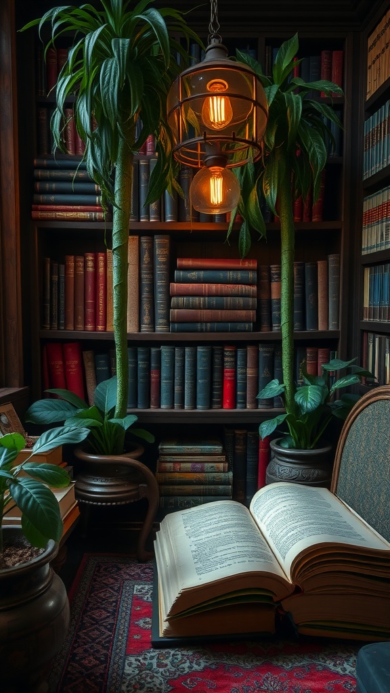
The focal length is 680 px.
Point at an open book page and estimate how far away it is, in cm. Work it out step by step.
Pixel: (214, 554)
Edge pixels: (157, 549), (277, 563)
Span in the image = √((277 − 157)² + (563 − 549)²) = 121 px
Actual span ≈ 22.9 cm
Depth = focal length × actual span ÷ span in the image = 680 × 22.9 ÷ 121 = 128.7 cm
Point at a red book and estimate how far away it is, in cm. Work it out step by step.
Pixel: (216, 263)
Edge pixels: (177, 263), (256, 264)
Span in the image = √((256 − 177)² + (264 − 263)²) = 79 px
Actual span ≈ 23.4 cm
Depth = focal length × actual span ÷ span in the image = 680 × 23.4 ÷ 79 = 201.4 cm
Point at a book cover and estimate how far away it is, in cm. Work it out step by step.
Pixel: (162, 282)
Edge pixels: (162, 233), (162, 331)
Span in the image = 331 − 233 = 98 px
Actual span ≈ 28.5 cm
Depth = focal length × actual span ÷ span in the image = 680 × 28.5 ÷ 98 = 197.8 cm
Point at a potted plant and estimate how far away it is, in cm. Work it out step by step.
Pixel: (280, 193)
Edge pixels: (284, 45), (305, 481)
Span in the image = √((305 − 284)² + (481 − 45)²) = 437 px
Actual span ≈ 117.1 cm
Depth = focal length × actual span ÷ span in the image = 680 × 117.1 ÷ 437 = 182.2 cm
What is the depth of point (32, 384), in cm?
200.3
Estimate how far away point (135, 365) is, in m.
2.011
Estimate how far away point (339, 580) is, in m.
1.237
